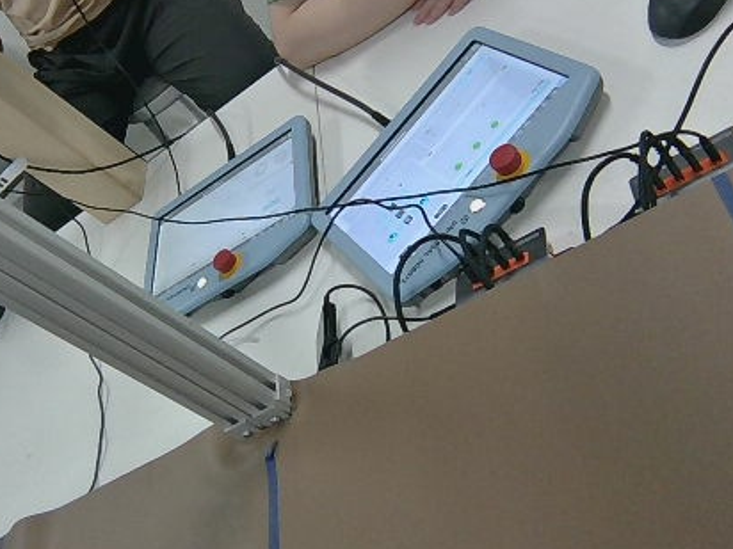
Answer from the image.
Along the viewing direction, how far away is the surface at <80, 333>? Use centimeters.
Looks like 59.0 centimeters.
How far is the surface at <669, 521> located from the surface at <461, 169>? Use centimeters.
It comes to 44.2 centimeters.
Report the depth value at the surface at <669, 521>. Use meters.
Somewhere near 0.483 meters.
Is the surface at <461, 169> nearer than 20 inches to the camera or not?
nope
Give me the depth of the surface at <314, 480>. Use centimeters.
Around 65.5 centimeters.
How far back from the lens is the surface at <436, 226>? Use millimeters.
Depth: 823 millimeters.
